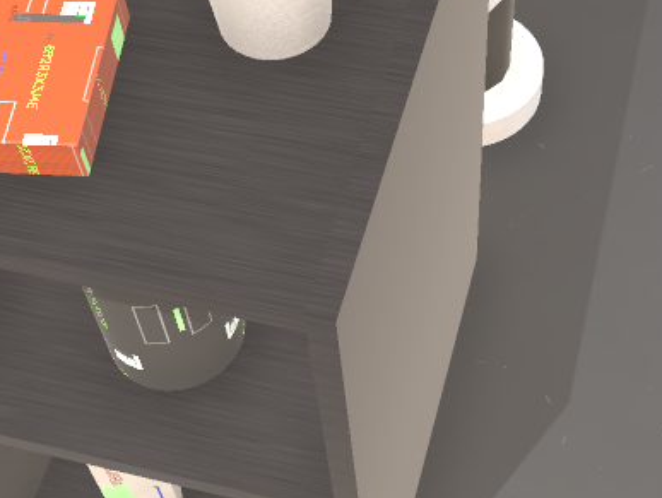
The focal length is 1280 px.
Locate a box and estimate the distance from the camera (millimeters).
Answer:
(33, 79), 503 millimeters

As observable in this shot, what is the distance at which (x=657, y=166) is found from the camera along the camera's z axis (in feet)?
3.121

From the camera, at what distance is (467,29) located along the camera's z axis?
644 mm

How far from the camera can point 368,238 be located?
485mm

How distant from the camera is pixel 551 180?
951 millimetres

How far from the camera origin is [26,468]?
0.801 metres

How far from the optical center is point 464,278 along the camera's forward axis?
85.9cm

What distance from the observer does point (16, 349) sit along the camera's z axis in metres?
0.672
